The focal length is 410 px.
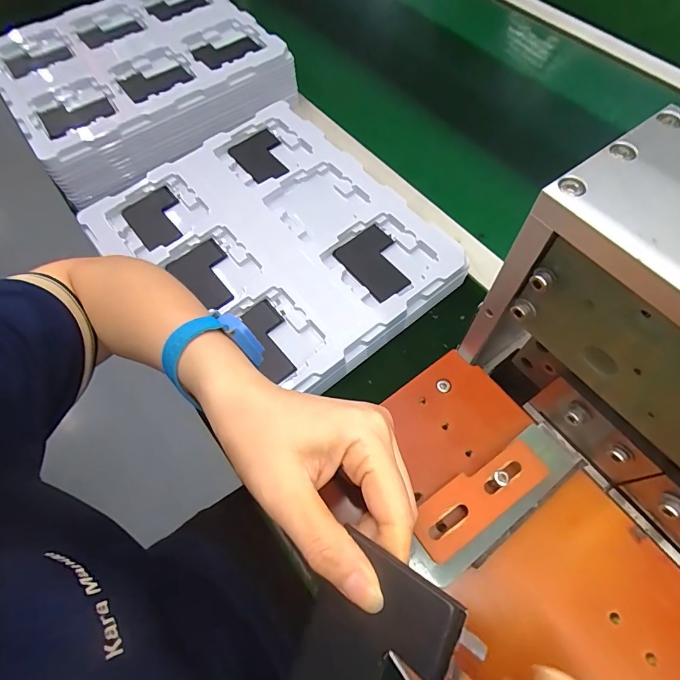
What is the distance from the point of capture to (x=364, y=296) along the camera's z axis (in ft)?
1.26

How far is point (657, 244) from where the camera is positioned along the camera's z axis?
0.449 feet

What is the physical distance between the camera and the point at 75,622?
0.653ft

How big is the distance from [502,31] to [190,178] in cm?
90.9

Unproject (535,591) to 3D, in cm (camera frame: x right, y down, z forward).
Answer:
(10.1, 13.1, 21.2)

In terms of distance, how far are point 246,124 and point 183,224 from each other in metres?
0.15

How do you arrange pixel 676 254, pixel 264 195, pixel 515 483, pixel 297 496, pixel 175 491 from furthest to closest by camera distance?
1. pixel 175 491
2. pixel 264 195
3. pixel 515 483
4. pixel 297 496
5. pixel 676 254

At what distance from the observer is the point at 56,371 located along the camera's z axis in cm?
27.1

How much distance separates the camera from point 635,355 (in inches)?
6.41

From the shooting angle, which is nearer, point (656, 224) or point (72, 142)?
point (656, 224)

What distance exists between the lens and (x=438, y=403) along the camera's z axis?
10.05 inches

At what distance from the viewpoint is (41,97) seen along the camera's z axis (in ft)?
1.66

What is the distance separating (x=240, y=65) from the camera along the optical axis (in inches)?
19.09

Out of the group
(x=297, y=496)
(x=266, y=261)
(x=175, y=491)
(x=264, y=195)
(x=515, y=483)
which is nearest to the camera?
(x=297, y=496)

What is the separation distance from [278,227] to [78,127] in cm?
26.6

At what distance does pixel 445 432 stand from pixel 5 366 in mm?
266

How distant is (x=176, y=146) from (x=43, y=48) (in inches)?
11.78

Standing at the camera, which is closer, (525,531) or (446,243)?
(525,531)

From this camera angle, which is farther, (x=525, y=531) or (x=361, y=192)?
(x=361, y=192)

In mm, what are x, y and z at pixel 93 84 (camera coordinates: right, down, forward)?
(-295, -305, 489)

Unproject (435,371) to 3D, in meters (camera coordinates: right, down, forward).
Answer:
(0.061, 0.020, 0.262)

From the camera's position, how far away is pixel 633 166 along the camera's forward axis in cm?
15.4

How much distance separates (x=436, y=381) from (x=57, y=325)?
0.839 ft
